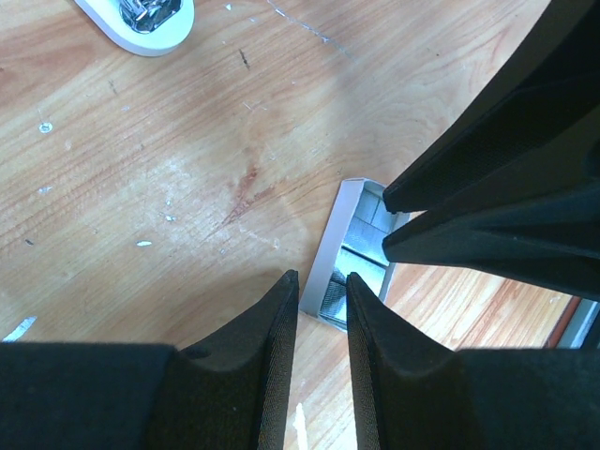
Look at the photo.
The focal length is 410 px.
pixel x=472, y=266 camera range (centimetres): 13.5
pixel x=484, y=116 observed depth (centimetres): 11.2
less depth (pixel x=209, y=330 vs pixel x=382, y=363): pixel x=382, y=363
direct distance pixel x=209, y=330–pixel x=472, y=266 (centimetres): 9.2
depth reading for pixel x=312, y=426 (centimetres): 16.1
